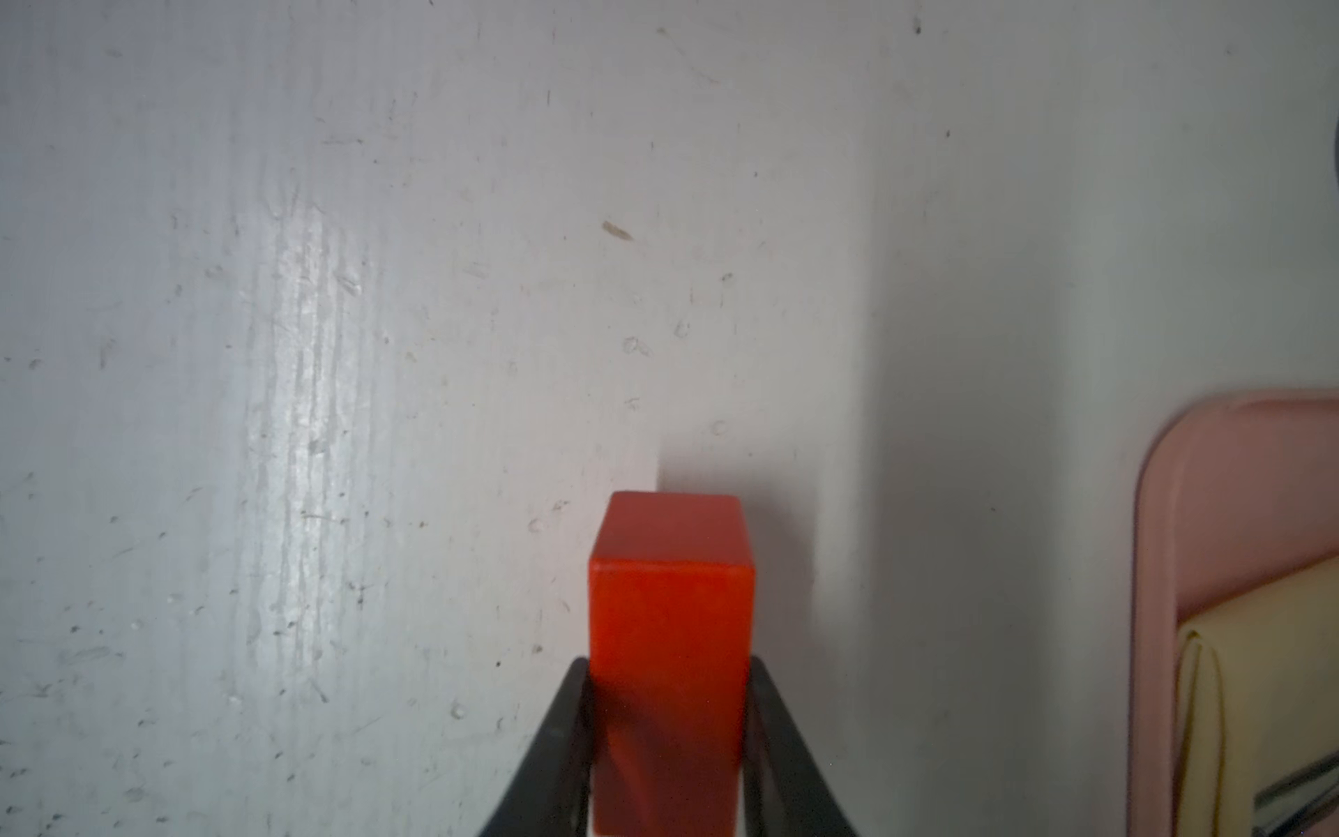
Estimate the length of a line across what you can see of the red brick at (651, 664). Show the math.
Actual size ≈ 2.8 cm
Edge pixels: (589, 664), (749, 664)
Size in the image = 749 - 589 = 160 px
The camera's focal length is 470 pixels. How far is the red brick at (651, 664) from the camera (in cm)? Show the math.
Depth = focal length × actual size / size in the image = 470 × 2.8 / 160 = 8.2 cm
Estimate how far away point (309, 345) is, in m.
0.116
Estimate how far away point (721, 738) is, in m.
0.086
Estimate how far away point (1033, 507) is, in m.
0.146
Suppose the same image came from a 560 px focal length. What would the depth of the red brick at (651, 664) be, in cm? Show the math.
Depth = focal length × actual size / size in the image = 560 × 2.8 / 160 = 9.8 cm
